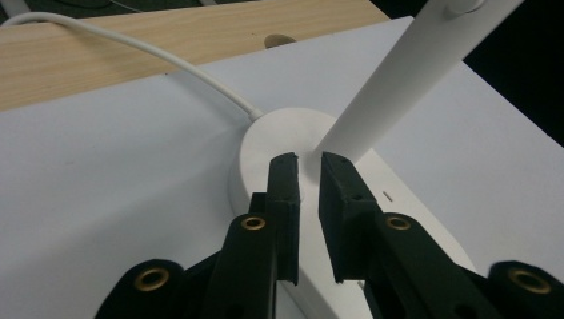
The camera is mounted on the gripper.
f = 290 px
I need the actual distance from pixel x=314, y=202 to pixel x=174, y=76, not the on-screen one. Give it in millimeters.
~141 millimeters.

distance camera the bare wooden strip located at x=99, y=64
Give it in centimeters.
~22.3 centimeters.

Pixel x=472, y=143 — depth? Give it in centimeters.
~30.8 centimeters.

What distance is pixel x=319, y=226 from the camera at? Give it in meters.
~0.153 meters.

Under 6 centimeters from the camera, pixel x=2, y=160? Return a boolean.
False

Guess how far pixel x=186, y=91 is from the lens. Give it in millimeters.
~211 millimeters.

